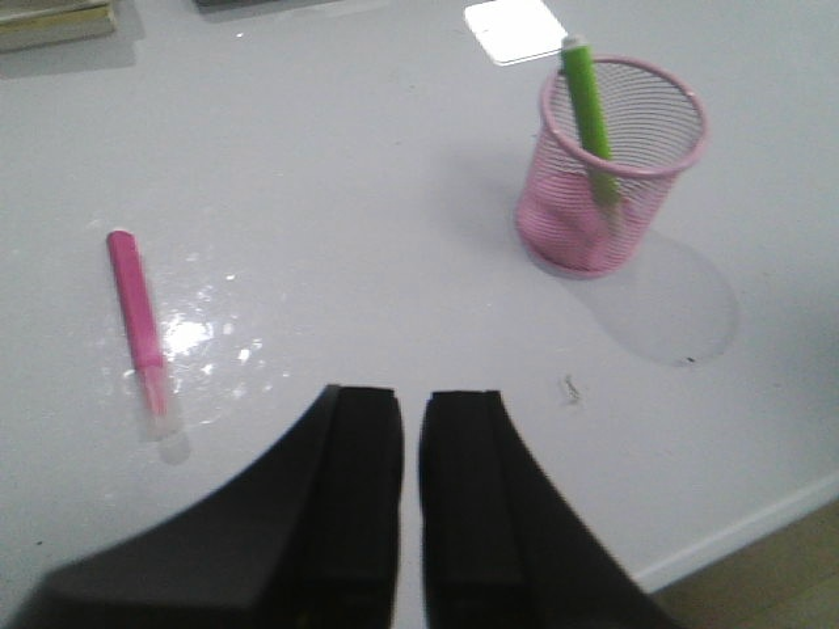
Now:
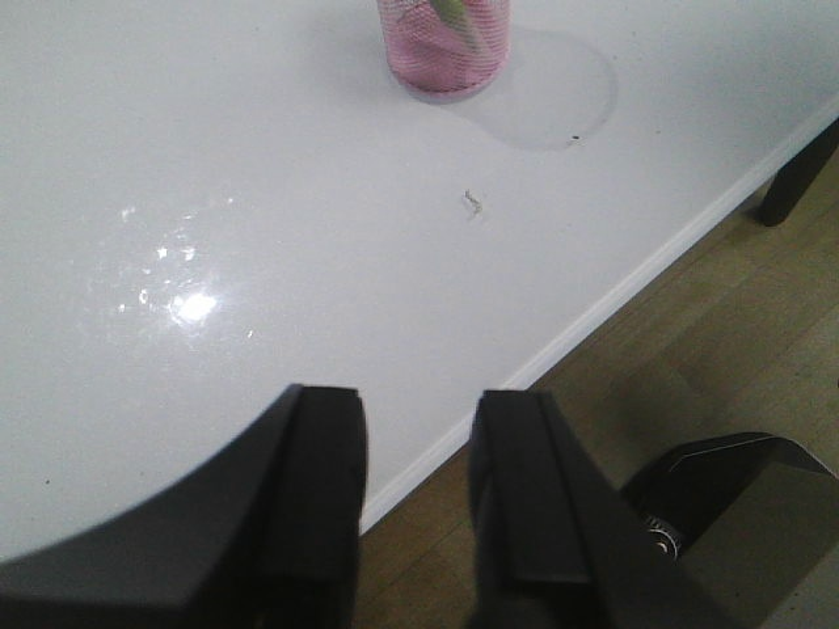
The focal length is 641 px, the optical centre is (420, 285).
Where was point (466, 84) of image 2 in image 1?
[588, 267]
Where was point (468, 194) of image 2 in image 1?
[569, 380]
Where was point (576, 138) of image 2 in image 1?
[690, 360]
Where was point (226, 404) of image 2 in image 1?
hidden
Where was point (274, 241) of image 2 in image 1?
[352, 361]
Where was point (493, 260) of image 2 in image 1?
[578, 463]
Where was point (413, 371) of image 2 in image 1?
hidden
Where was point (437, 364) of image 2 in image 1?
hidden
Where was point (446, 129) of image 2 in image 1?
[558, 304]
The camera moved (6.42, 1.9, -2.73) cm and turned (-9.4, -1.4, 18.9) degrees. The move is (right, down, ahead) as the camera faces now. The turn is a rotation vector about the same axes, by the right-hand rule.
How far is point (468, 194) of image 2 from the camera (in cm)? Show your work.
Match in image 1: (569, 380)
Lens distortion: small
Without the rotation = (569, 380) rotated by (9.4, 1.4, -18.9) degrees = (590, 220)
Disparity in x = 590 - 468 = 122 px
Pixels from centre = 590 - 420 = 170 px
Depth = (focal length × move right - pixels from centre × move ahead) / disparity = (641 × 6.42 - 170 × (-2.73)) / 122 = (4115.22 - (-464.1)) / 122 = 4579.32 / 122 = 37.5 cm
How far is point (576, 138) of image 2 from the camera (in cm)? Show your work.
Match in image 1: (690, 360)
Lens distortion: small
Without the rotation = (690, 360) rotated by (9.4, 1.4, -18.9) degrees = (703, 161)
Disparity in x = 703 - 576 = 127 px
Pixels from centre = 703 - 420 = 283 px
Depth = (focal length × move right - pixels from centre × move ahead) / disparity = (641 × 6.42 - 283 × (-2.73)) / 127 = (4115.22 - (-772.59)) / 127 = 4887.81 / 127 = 38.5 cm
